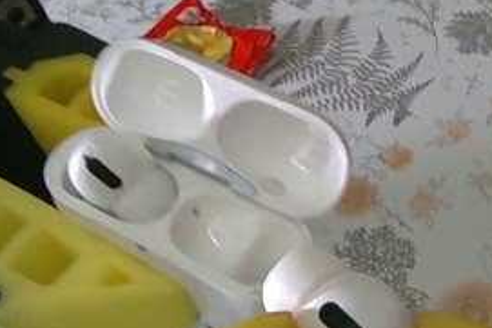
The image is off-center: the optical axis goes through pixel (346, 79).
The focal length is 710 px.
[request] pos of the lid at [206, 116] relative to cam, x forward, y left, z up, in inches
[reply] (5.9, 1.2, -0.3)
